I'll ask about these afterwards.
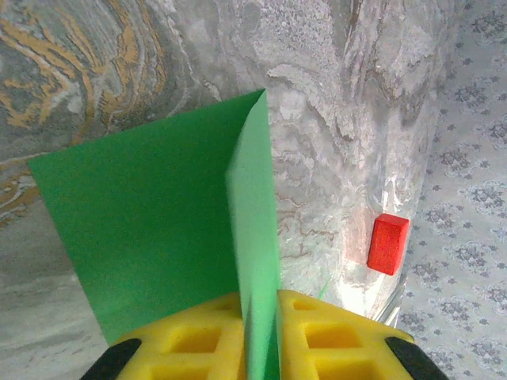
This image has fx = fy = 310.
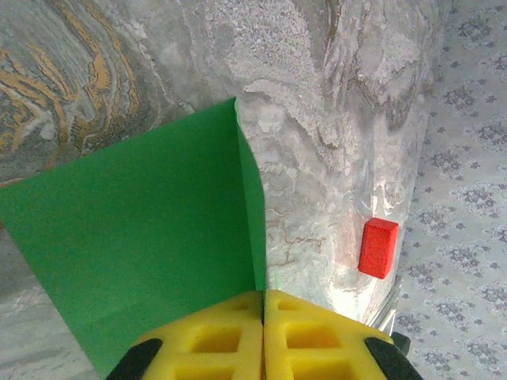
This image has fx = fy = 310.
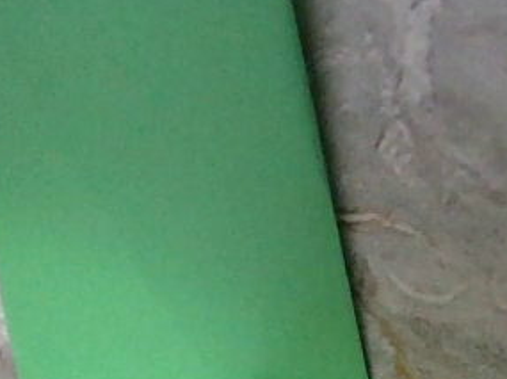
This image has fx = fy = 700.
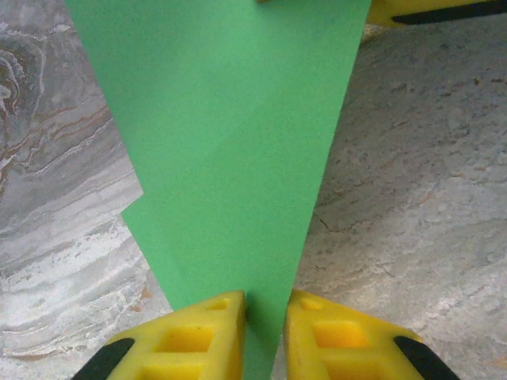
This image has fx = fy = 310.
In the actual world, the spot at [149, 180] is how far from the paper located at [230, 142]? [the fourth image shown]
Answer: roughly 1.7 inches
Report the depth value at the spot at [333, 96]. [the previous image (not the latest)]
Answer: The camera is 2.8 inches from the spot at [333, 96].
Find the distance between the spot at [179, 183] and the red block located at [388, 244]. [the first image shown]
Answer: Around 11.6 inches, point to point.
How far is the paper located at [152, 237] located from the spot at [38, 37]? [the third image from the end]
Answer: roughly 2.7 inches
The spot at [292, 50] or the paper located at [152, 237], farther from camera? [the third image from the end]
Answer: The spot at [292, 50] is the more distant one.
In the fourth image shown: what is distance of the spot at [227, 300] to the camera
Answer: The camera is 3.2 inches from the spot at [227, 300].
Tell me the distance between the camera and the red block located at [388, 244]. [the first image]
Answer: The camera is 13.3 inches from the red block located at [388, 244].
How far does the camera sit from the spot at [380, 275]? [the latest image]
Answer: Looks like 4.1 inches.
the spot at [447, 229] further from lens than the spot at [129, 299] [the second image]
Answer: yes
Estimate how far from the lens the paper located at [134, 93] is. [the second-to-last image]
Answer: I'd estimate 3.8 inches.
